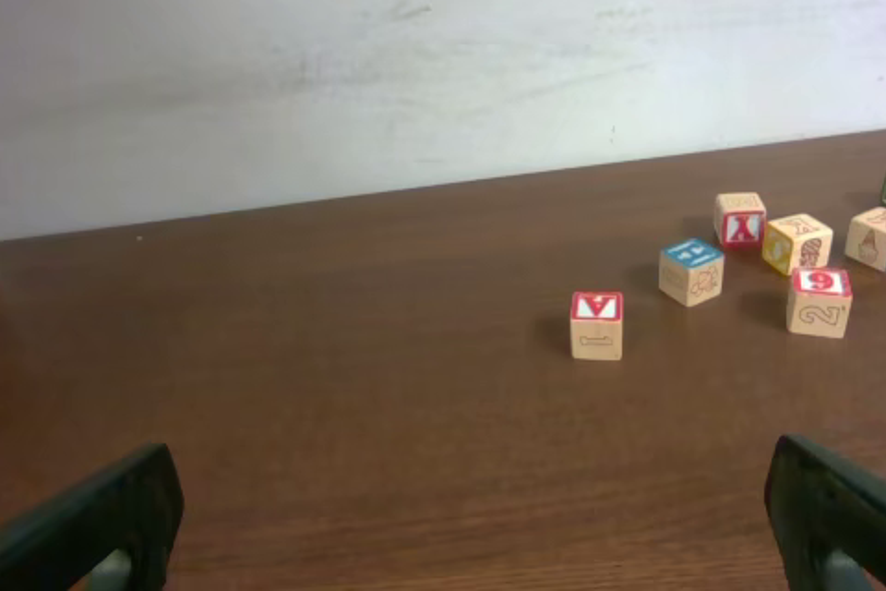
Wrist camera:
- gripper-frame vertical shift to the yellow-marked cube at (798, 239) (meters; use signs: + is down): 0.090
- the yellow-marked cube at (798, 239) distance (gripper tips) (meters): 0.375
